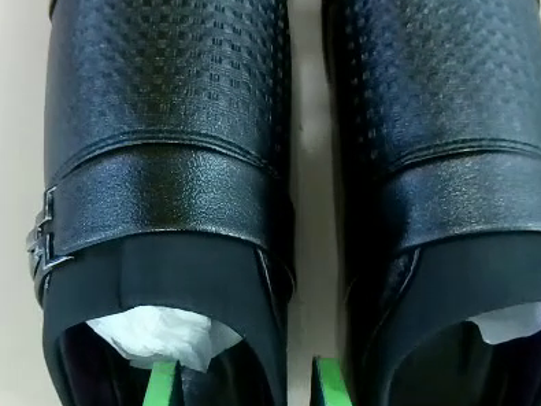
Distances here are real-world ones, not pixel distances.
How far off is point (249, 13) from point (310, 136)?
6.7 cm

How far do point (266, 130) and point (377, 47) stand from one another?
0.142ft

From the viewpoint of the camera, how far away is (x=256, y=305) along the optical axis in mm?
116

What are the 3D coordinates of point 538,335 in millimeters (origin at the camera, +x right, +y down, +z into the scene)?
(90, 42, 145)

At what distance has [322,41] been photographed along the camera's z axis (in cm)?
18.6

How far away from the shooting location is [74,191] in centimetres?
11.7

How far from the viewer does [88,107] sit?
0.125 meters

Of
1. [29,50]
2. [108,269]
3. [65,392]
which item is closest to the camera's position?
[108,269]

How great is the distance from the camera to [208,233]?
11.2 cm

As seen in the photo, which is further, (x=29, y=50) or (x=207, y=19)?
(x=29, y=50)

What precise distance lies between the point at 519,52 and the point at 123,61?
114mm

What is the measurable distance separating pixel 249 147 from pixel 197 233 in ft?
0.101

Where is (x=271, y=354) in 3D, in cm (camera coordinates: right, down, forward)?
(0.1, 3.8, 12.0)

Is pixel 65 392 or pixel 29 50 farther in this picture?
pixel 29 50

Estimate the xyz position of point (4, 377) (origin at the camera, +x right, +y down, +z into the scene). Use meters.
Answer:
(-0.136, 0.088, 0.218)

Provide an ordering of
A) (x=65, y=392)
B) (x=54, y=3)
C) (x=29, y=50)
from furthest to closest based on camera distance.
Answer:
(x=29, y=50), (x=54, y=3), (x=65, y=392)

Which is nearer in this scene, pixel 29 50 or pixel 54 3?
pixel 54 3

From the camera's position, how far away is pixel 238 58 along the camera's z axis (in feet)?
0.442

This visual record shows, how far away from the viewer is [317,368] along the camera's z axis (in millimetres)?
137

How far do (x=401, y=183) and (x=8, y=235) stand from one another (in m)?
0.170

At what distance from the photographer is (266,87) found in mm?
140

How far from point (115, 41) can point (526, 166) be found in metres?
0.115

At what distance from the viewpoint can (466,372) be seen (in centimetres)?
16.5
